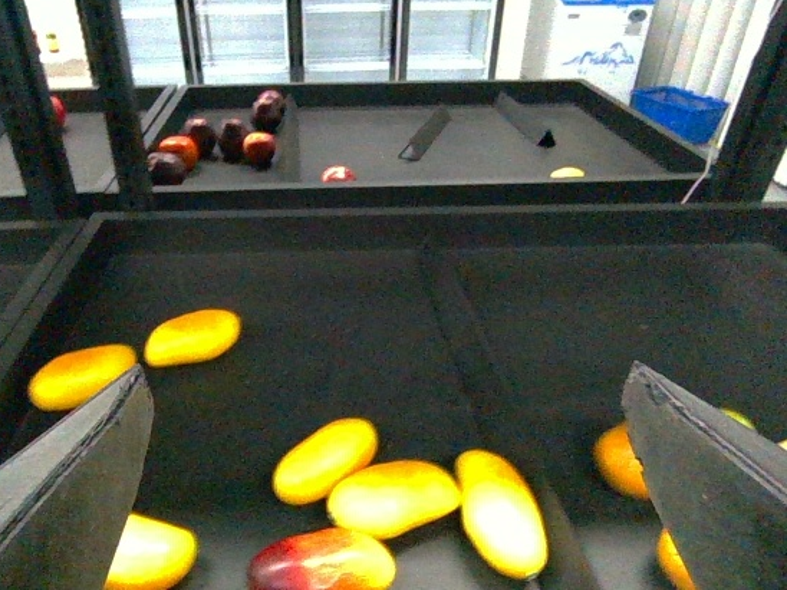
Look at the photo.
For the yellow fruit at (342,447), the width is 51 mm.
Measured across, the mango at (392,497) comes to 64 mm.
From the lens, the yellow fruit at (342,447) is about 563 mm away.
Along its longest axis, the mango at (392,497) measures 118 mm.
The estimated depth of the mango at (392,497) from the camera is 512 mm.
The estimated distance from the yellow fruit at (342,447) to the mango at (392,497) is 73 mm.
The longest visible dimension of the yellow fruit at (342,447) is 117 mm.
